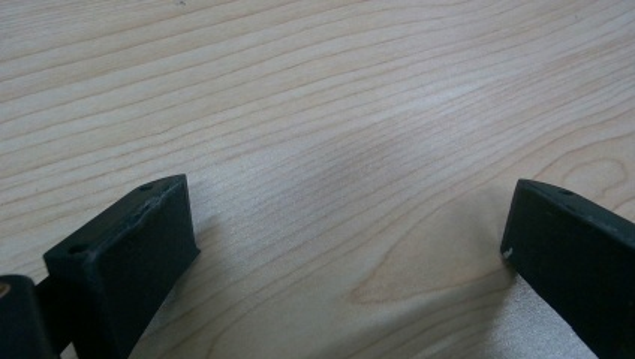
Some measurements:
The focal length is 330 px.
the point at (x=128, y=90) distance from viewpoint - 11.9 centimeters.
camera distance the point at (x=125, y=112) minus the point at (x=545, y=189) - 4.1 centimeters.
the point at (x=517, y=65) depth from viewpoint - 12.6 centimeters.
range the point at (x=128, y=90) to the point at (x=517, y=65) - 14.9 centimeters.
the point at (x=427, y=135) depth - 11.2 centimeters.
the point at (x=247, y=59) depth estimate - 12.6 centimeters.
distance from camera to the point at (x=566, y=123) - 11.5 centimeters.
